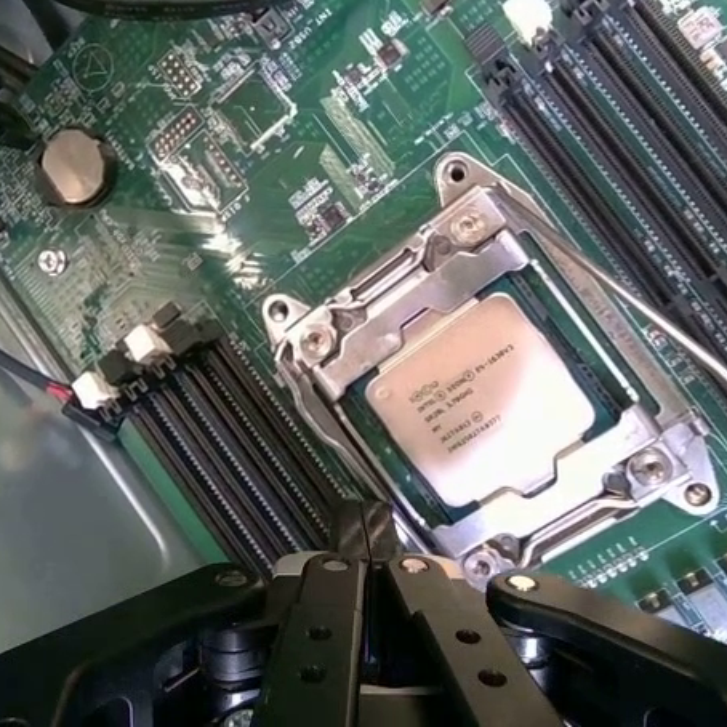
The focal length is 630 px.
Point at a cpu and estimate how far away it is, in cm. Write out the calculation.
Position in the image: (484, 417)
Opposite edges: (408, 463), (556, 353)
Size in the image = √((556 − 408)² + (463 − 353)²) = 184 px
Real size ≈ 4.3 cm
Depth = focal length × real size ÷ size in the image = 630 × 4.3 ÷ 184 = 14.7 cm
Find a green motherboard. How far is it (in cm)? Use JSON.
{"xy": [281, 167], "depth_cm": 16.2}
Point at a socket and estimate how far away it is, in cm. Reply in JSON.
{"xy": [316, 343], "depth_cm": 16.0}
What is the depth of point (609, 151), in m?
0.140
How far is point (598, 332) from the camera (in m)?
0.145
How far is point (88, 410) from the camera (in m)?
0.170
